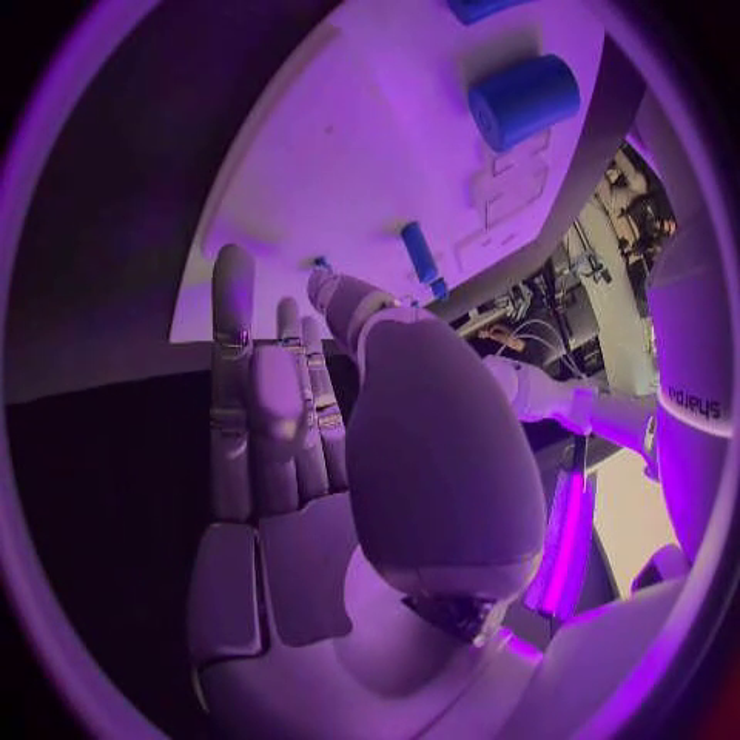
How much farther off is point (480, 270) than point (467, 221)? approx. 15.5 centimetres
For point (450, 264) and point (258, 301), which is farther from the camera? point (450, 264)
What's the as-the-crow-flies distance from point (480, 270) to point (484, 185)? approx. 23.9 centimetres
